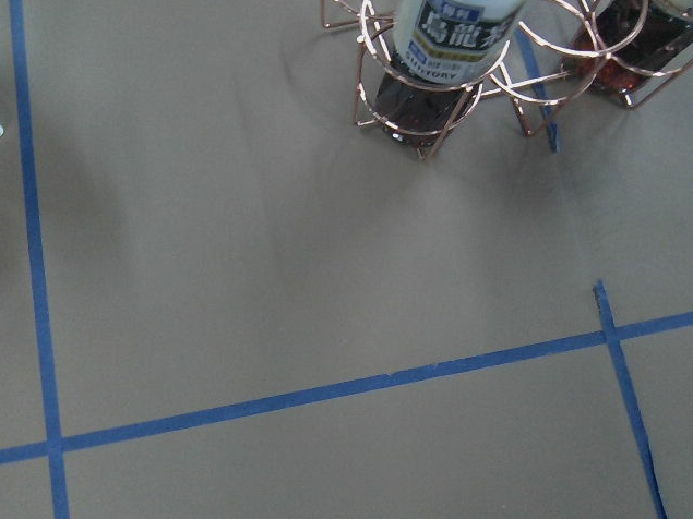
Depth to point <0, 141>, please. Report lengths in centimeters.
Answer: 38.3 cm
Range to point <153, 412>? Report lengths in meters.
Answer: 0.350 m
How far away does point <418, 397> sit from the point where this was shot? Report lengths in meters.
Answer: 0.358 m
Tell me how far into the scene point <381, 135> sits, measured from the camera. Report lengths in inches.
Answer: 15.5 in
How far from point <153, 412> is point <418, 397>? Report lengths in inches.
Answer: 7.3 in
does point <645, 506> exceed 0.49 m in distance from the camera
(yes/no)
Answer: no
